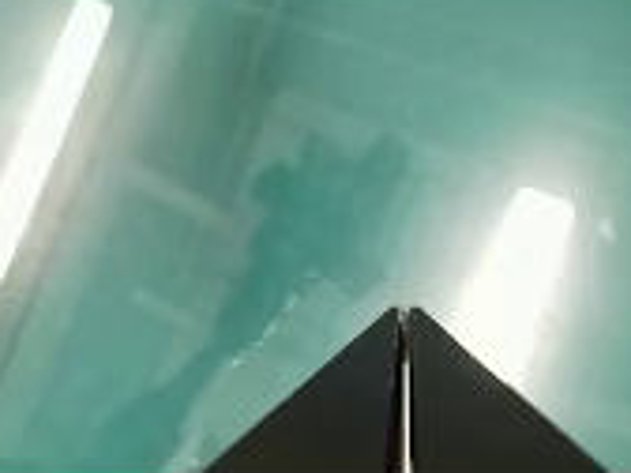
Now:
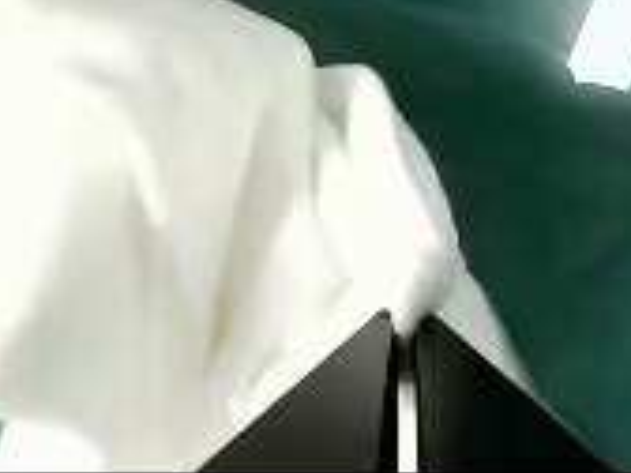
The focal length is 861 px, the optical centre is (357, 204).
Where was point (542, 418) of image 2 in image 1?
on the gripper
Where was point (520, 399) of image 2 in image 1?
on the gripper
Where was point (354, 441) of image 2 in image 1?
on the gripper
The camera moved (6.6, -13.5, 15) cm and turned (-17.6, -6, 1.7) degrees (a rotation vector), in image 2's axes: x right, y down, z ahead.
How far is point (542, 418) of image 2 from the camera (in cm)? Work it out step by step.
In image 1: it moves with the camera, so can't triangulate
Depth ≈ 12.1 cm
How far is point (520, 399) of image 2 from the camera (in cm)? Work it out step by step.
In image 1: it moves with the camera, so can't triangulate
Depth ≈ 12.5 cm
